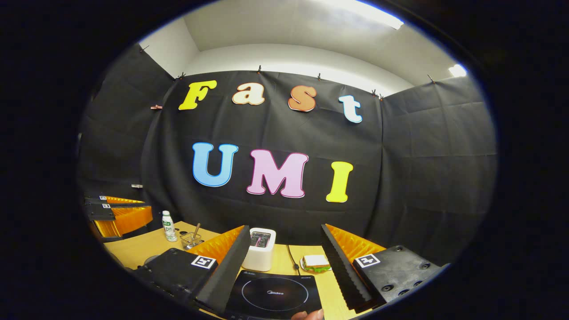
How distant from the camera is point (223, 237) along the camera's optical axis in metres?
0.109

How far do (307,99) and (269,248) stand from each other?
116.5 cm

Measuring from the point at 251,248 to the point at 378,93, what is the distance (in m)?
1.932

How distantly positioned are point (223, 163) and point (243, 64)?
1.162 m

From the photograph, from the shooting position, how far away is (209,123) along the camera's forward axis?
0.915 meters

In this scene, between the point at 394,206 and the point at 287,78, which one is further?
the point at 287,78

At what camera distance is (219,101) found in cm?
94.9

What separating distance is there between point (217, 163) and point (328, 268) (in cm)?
93.9

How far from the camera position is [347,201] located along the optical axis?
0.964m

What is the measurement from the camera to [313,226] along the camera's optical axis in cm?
92.3

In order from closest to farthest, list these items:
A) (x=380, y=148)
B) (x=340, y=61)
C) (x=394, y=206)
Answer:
(x=394, y=206), (x=380, y=148), (x=340, y=61)

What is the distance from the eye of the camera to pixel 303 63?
1.191 m

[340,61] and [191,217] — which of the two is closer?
[191,217]

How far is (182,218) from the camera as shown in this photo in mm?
779

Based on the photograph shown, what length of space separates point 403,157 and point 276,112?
1.080 metres

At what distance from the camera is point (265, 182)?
0.946 metres

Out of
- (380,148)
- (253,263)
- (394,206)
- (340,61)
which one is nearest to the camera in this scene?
(253,263)

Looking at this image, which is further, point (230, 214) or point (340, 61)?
point (340, 61)

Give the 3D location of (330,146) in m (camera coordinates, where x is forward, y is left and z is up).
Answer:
(1.014, -0.333, 0.142)

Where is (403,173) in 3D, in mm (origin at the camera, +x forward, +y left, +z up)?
(807, -900, -83)

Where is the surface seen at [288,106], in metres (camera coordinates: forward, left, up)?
(1.040, -0.032, 0.503)

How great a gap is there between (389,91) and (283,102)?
1443 millimetres

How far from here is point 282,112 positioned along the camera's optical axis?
103.0 cm
